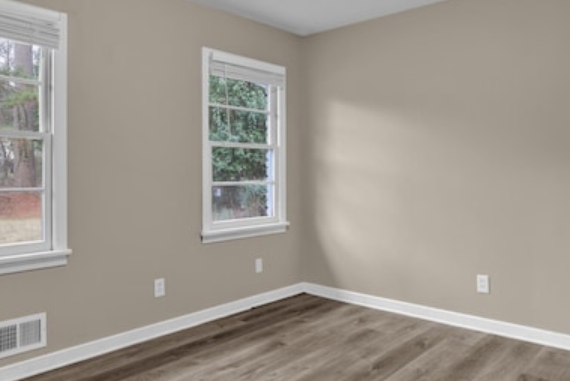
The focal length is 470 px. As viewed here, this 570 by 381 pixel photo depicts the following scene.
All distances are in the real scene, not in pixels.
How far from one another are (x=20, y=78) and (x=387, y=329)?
122 inches

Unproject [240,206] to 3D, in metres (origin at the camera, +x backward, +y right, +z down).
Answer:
(-4.24, -0.40, 0.14)

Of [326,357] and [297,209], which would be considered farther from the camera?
[297,209]

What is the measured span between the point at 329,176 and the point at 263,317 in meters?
1.48

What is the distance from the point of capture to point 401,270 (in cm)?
406

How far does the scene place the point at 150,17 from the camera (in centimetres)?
342

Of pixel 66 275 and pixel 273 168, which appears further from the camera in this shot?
pixel 273 168

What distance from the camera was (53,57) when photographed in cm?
293

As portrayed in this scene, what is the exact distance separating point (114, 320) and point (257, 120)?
7.06 ft

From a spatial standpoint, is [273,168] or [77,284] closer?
[77,284]

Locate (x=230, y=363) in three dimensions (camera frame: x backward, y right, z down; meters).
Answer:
(-3.00, -0.35, 1.11)

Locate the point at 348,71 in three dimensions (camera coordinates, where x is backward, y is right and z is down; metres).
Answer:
(-4.38, 0.60, -1.12)

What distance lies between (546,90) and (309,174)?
2210mm

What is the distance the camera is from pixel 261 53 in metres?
4.31

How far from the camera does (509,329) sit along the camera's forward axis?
3483 mm

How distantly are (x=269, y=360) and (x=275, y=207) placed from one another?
178 centimetres

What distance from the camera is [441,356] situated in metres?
3.12

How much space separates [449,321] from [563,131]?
1677 mm

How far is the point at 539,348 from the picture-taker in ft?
10.6

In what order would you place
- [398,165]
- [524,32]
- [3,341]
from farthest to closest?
[398,165], [524,32], [3,341]

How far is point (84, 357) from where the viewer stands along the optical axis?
307 cm

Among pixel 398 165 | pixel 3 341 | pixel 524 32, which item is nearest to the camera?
pixel 3 341

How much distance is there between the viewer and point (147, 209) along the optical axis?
135 inches
